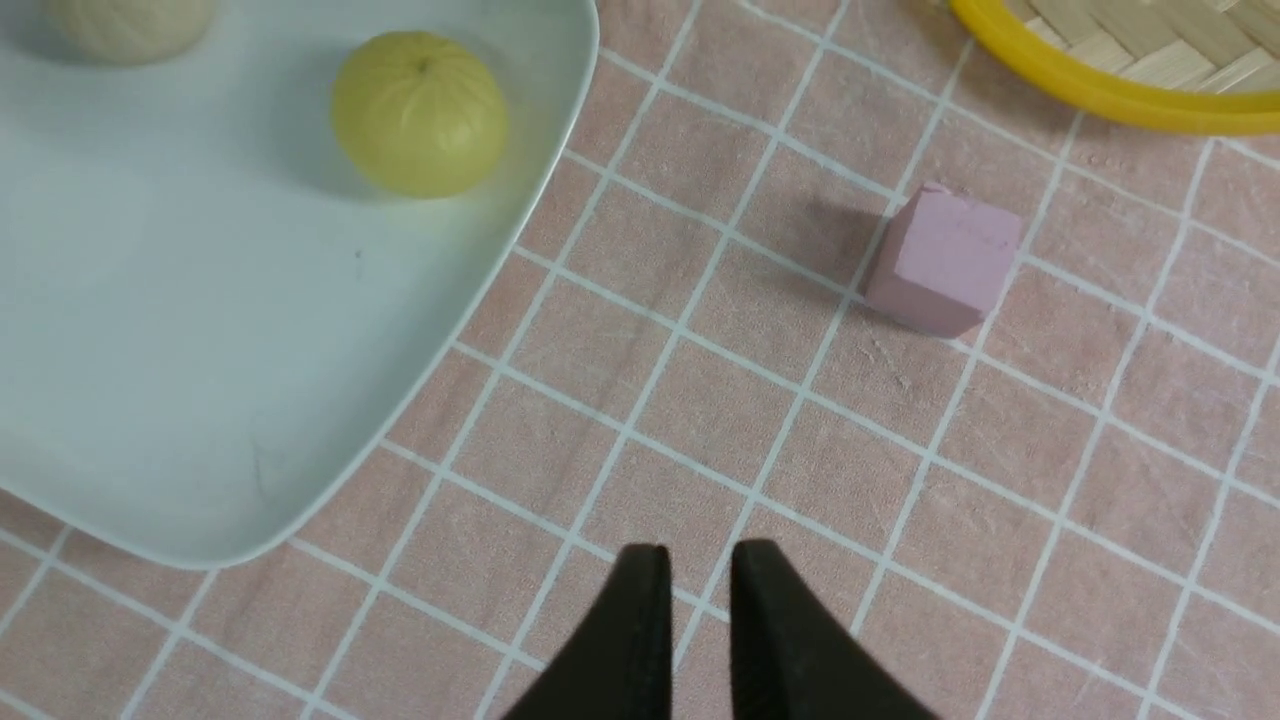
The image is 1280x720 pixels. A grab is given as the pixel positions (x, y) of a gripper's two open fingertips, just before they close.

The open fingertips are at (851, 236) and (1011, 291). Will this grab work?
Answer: Yes

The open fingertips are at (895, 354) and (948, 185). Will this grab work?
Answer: Yes

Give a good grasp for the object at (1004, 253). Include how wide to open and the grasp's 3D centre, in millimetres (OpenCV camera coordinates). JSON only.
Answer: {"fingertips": [[849, 240], [1009, 303]], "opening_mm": 60, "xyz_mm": [95, -37, 320]}

